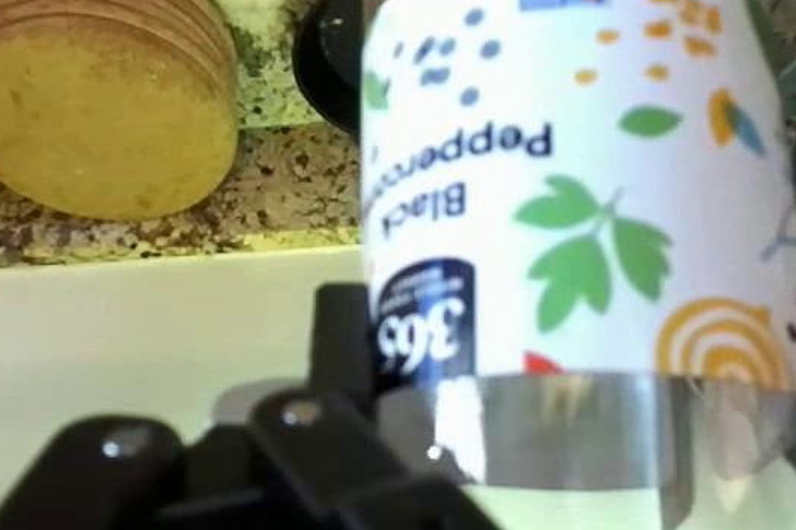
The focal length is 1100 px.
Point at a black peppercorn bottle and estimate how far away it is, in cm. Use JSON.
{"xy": [581, 219], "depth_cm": 13.1}
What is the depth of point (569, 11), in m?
0.143
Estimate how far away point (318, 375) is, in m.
0.133
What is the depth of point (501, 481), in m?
0.125
